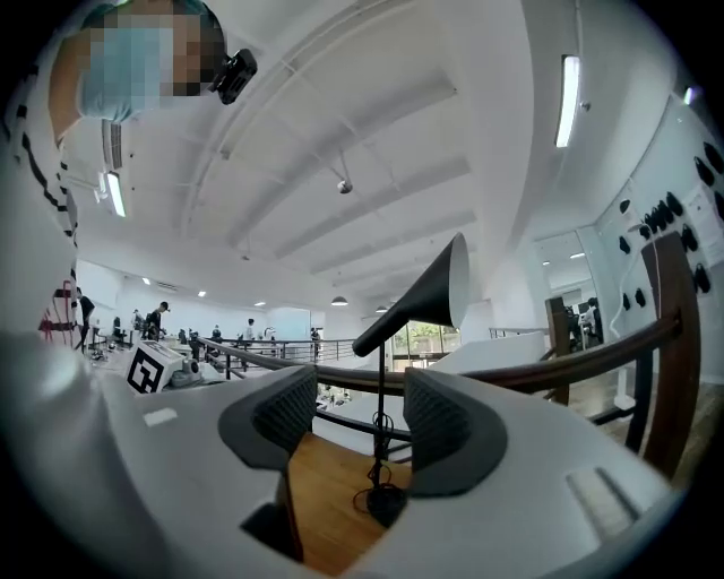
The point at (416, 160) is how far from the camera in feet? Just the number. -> 8
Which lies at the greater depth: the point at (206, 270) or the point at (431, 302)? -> point at (206, 270)
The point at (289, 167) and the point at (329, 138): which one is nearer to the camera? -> point at (329, 138)
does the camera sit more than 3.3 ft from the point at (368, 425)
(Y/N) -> N.
